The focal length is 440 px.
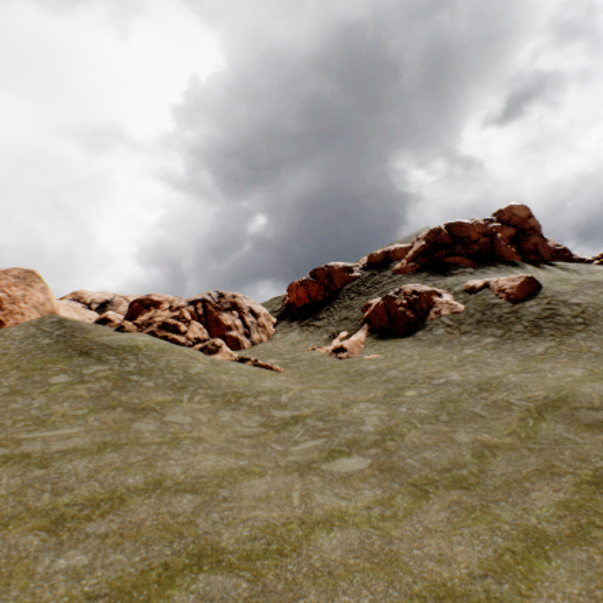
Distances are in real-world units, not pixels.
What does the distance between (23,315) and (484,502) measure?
106ft

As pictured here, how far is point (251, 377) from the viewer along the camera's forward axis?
75.8 ft

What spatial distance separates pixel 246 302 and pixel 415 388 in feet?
73.2

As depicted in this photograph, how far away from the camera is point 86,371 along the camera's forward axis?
69.4 feet

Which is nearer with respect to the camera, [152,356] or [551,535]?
[551,535]

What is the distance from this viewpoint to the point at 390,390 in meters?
20.4

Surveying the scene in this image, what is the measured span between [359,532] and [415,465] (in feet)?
12.3

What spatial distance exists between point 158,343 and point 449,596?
20.3 metres

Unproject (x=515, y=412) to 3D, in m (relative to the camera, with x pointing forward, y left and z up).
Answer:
(15.86, -7.77, -3.98)

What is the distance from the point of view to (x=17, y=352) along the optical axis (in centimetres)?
2441

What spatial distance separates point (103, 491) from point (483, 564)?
29.7 feet

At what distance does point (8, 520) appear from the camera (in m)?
10.7

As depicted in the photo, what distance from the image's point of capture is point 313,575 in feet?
29.4

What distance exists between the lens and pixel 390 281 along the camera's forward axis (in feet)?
126

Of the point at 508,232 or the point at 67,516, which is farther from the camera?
the point at 508,232

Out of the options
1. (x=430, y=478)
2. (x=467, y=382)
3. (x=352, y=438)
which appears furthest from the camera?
(x=467, y=382)

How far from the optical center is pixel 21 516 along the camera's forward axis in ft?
35.5

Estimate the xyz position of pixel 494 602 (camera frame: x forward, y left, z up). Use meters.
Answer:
(8.19, -3.47, -5.31)

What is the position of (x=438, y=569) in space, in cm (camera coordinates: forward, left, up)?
(907, -274, -523)

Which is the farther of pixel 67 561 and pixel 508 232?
pixel 508 232

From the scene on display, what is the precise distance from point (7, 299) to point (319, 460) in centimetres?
2834

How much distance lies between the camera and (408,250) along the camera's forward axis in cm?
4121

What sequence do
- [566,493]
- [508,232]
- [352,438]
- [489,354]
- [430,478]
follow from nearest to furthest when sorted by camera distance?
[566,493] < [430,478] < [352,438] < [489,354] < [508,232]
